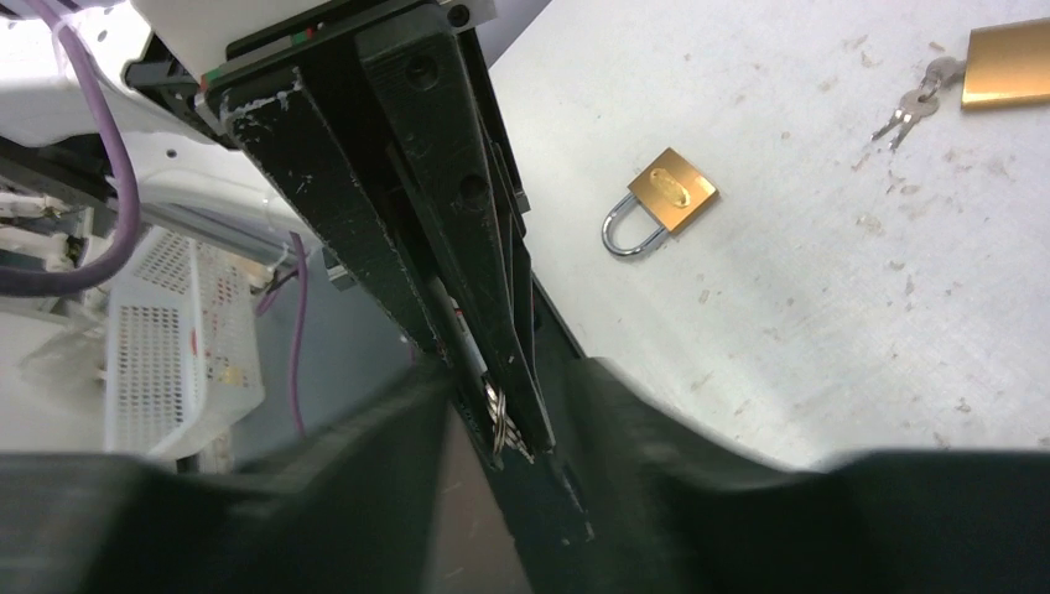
(1) Which side of the small silver key near <913, 110> is the brass padlock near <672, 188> on, right or left?
1. left 2. right
Solution: 1. left
(2) Where would you grab the small silver key near <913, 110>, its left or right side, to pull it out toward the nearest side edge of the image?
1. left 2. right
Solution: 2. right
